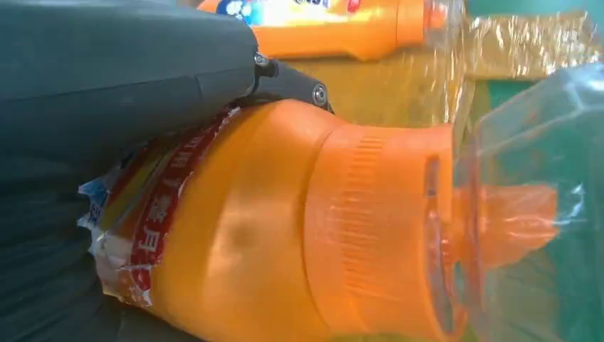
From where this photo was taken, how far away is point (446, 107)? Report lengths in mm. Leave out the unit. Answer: 272
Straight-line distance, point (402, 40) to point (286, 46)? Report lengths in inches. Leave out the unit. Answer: 4.7
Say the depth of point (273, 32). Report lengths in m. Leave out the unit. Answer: 0.319
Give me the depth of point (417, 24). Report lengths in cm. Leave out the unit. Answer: 29.4
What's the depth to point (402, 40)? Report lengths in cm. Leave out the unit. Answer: 30.5
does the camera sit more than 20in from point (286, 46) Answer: no
